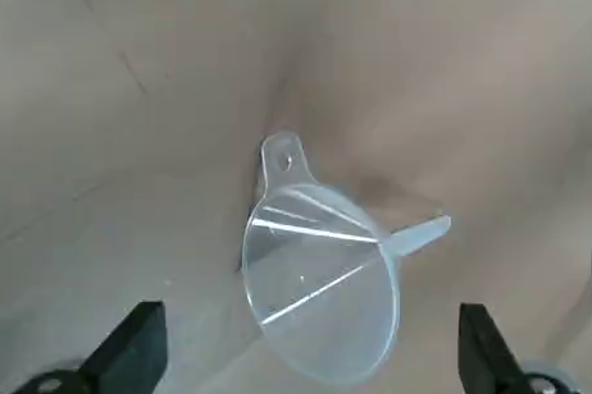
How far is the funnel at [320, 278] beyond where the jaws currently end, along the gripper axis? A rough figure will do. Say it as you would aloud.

eighty-eight millimetres

